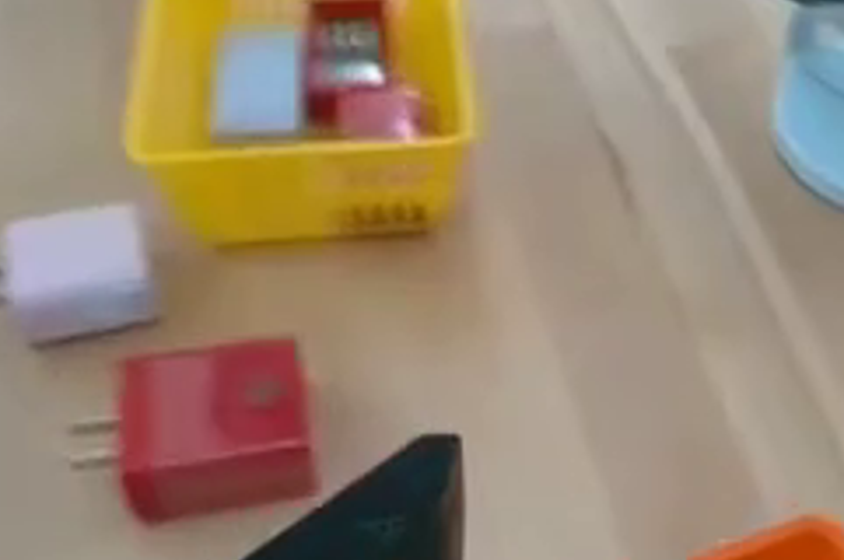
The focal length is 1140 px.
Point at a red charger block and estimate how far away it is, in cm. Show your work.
Position in the image: (211, 404)
Edge pixels: (121, 442), (305, 417)
Size in pixels = √((305 − 121)² + (442 − 417)²) = 186 px
Real size ≈ 5.3 cm
Distance from the camera = focal length × real size / size in pixels = 1140 × 5.3 / 186 = 32.5 cm
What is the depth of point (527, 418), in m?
0.373
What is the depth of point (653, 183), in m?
0.448
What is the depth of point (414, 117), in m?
0.436
